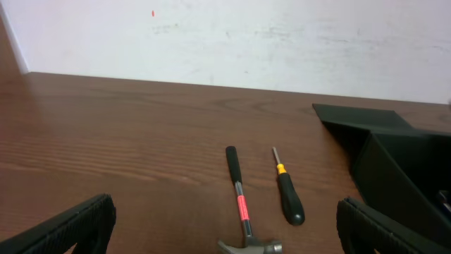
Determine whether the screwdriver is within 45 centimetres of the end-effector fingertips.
Yes

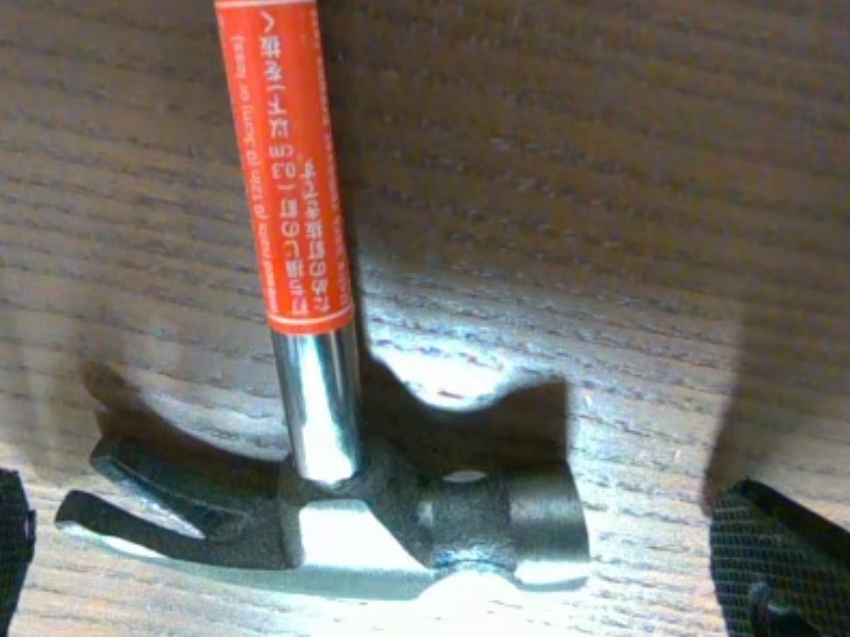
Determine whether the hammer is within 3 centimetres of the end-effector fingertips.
Yes

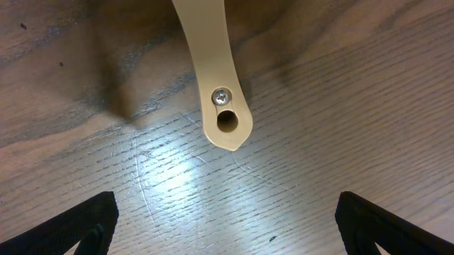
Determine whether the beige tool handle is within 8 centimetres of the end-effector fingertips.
Yes

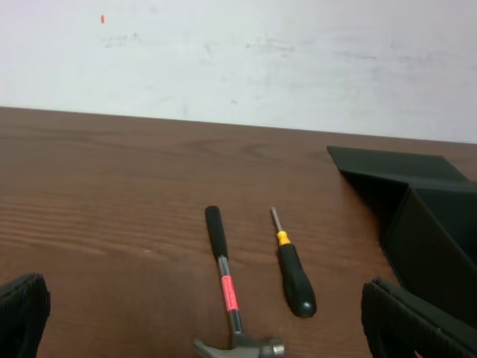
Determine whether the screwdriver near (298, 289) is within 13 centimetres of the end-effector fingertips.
No

